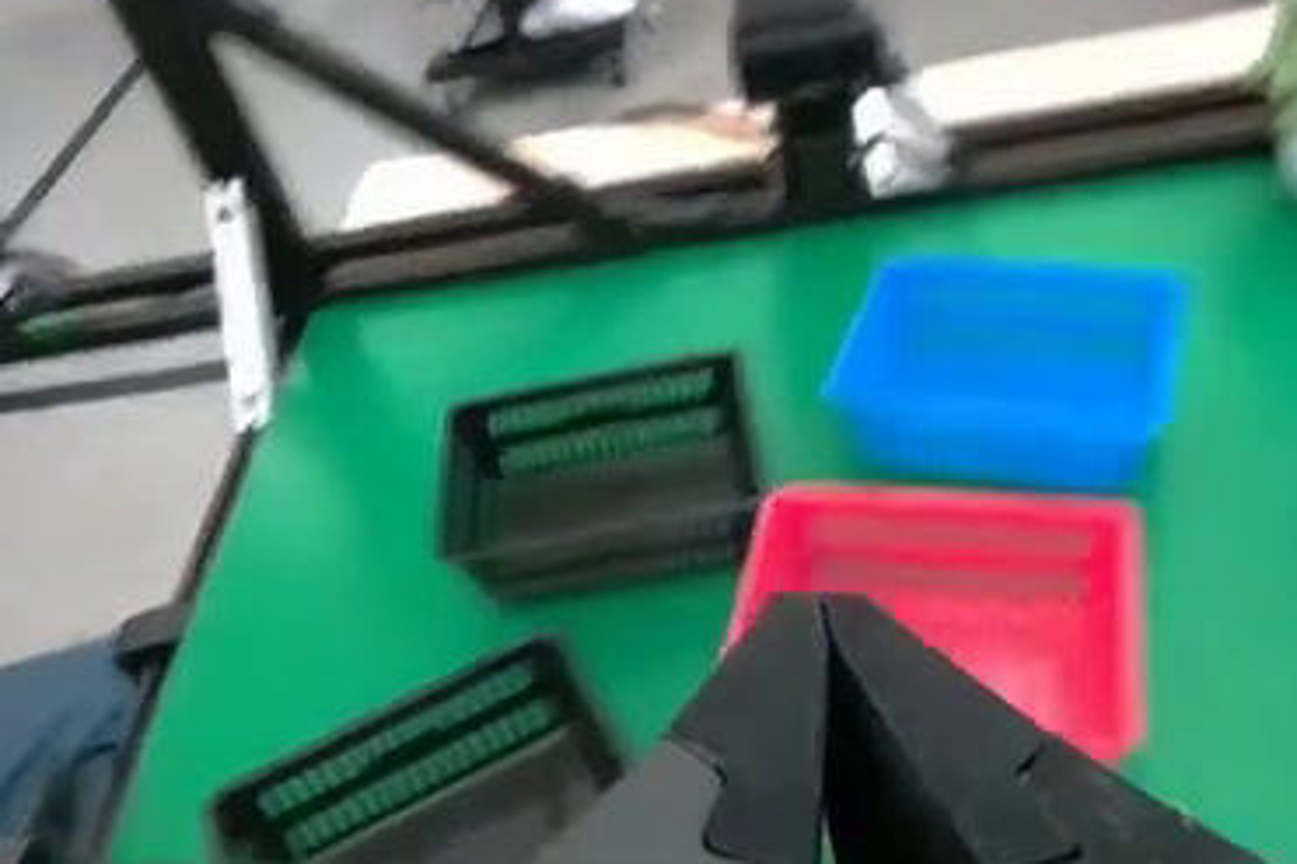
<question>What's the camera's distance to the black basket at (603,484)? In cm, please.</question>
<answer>Depth: 59.6 centimeters.</answer>
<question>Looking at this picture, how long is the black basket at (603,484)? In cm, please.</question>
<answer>About 15.6 centimeters.</answer>
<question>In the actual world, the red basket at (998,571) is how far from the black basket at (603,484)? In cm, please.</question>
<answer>Around 21.2 centimeters.</answer>
